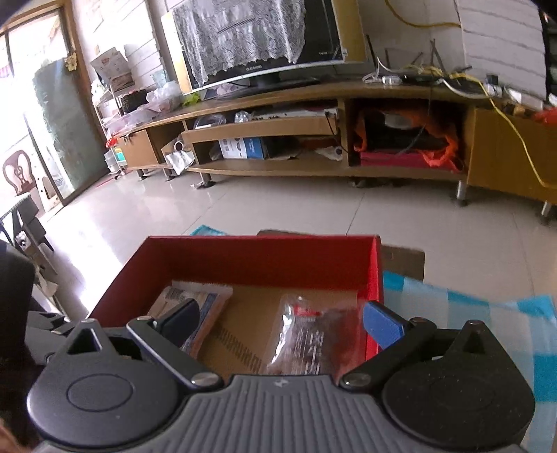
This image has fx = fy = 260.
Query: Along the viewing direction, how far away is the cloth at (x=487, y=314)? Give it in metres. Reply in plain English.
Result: Looking through the camera, the cloth at (x=487, y=314) is about 0.20 metres away.
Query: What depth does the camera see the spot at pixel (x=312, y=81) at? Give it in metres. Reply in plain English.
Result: Measured from the camera, the spot at pixel (x=312, y=81) is 0.85 metres away.
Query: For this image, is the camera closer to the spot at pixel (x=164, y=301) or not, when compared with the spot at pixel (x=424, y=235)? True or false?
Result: True
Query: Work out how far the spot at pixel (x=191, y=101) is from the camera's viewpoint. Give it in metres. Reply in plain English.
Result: The spot at pixel (x=191, y=101) lies at roughly 1.34 metres from the camera.
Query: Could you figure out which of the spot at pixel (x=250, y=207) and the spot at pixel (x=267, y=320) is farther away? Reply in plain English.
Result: In terms of distance to the camera, between the spot at pixel (x=250, y=207) and the spot at pixel (x=267, y=320) the larger belongs to the spot at pixel (x=250, y=207).
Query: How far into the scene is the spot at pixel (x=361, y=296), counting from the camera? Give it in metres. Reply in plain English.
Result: The distance from the camera to the spot at pixel (x=361, y=296) is 0.25 metres.
